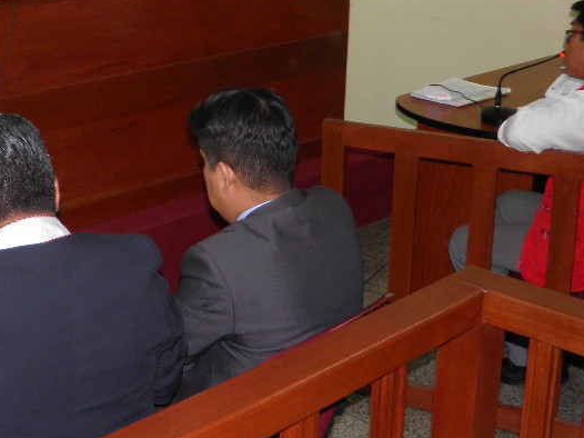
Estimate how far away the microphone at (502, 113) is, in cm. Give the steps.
Edge pixels: (559, 52), (492, 126)
True size across the view ≈ 35.4 cm
Size in the image = √((559 − 492)² + (126 − 52)²) = 100 px
Focal length ≈ 1150 px
Distance = focal length × true size ÷ size in the image = 1150 × 35.4 ÷ 100 = 407.1 cm
